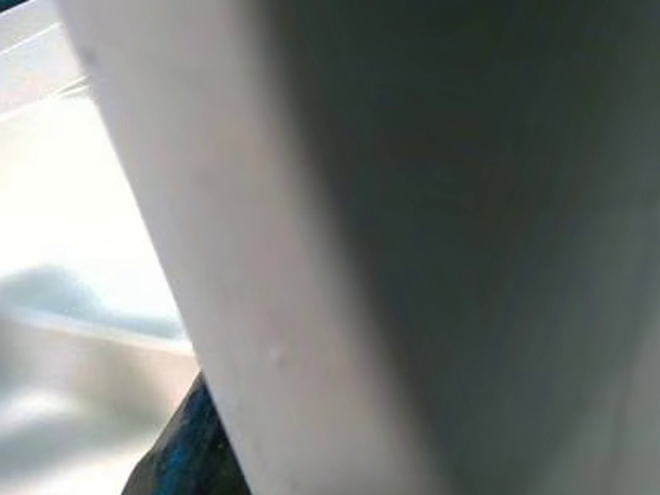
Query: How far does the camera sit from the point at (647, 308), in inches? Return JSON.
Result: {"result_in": 2.1}
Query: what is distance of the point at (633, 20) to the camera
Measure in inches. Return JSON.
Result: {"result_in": 1.7}
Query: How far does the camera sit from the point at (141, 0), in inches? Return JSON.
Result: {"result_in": 1.8}
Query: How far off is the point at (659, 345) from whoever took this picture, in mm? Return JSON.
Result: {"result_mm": 54}
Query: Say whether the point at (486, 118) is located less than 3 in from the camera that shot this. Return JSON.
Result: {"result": true}
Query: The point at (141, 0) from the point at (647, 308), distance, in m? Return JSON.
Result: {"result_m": 0.046}
